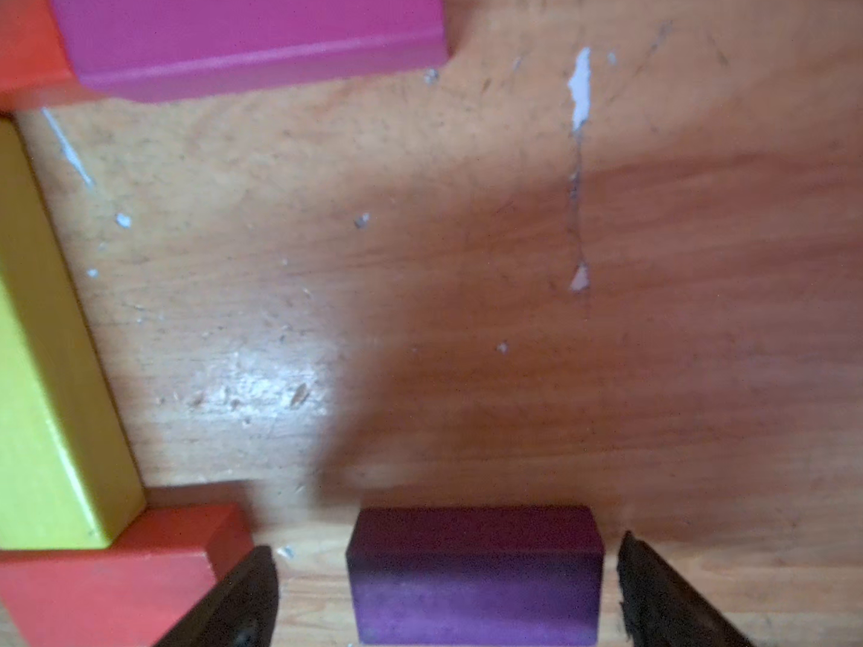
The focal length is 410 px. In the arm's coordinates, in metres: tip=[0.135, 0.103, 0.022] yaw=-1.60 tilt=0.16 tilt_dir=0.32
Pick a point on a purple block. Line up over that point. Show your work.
Purple block: at (474, 583)
Spot straight below the gripper: (452, 567)
Error right in the picture ~ 0.005 m
Error up in the picture ~ -0.001 m
Picture right, in the arm's axes = (cos(yaw), sin(yaw)) = (cos(-1.60), sin(-1.60)) = (-0.029, -1.000)
Picture up, in the arm's axes = (-sin(yaw), cos(yaw)) = (1.000, -0.029)
Move = error right * picture right + error up * picture up = 0.005 * (-0.029, -1.000) + (-0.001) * (1.000, -0.029) = (-0.001, -0.005) m
Target = tip + move = (0.135, 0.103) + (-0.001, -0.005) = (0.134, 0.098) m
Distance to move = sqrt((-0.001)**2 + (-0.005)**2) = 0.005 m
Lined up to begin with (within 0.02 m)? 0.005 < 0.02, so yes
